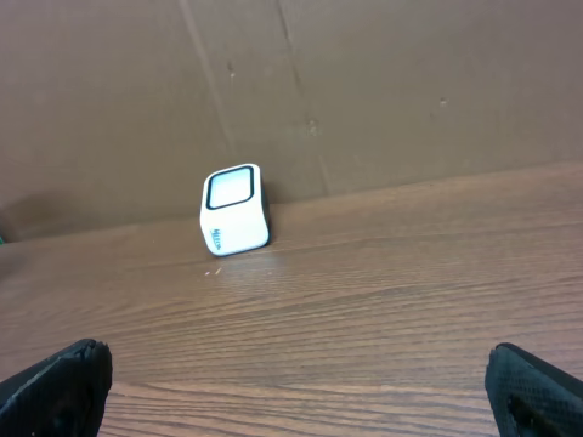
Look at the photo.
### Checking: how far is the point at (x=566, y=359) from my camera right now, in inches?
It's roughly 10.9 in from the lens.

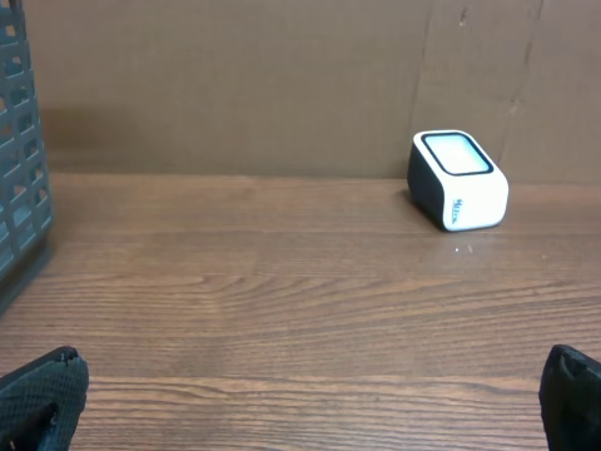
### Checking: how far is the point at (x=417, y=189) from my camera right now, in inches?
It's roughly 21.1 in from the lens.

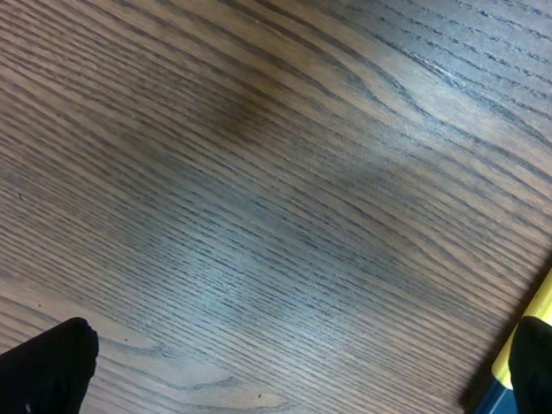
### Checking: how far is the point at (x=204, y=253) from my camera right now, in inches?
It's roughly 6.5 in from the lens.

